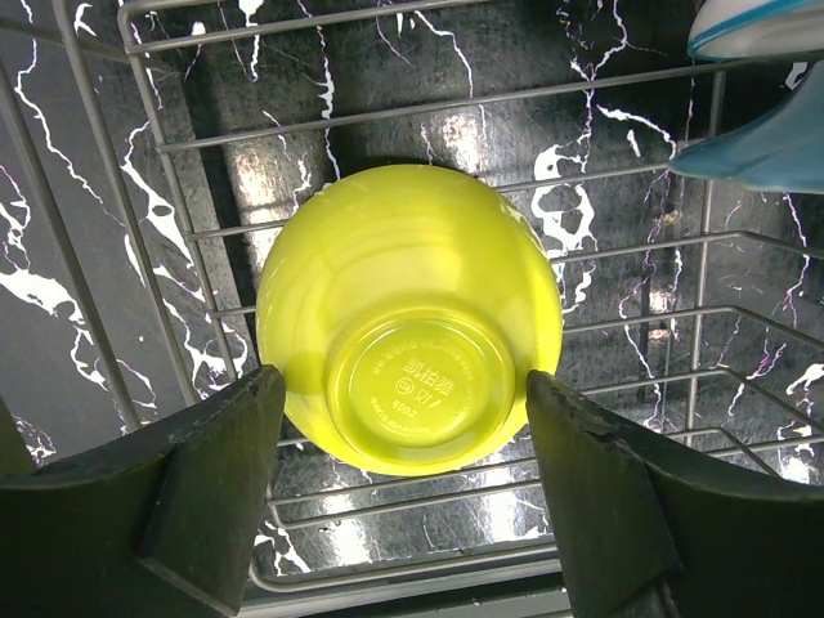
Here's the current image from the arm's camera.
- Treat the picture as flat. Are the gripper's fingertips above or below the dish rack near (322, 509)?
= above
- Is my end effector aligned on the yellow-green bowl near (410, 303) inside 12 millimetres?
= no
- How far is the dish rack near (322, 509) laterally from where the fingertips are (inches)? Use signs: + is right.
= -1.8
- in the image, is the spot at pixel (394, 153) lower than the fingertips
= no
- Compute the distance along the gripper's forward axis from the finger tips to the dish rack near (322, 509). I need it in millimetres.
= 7
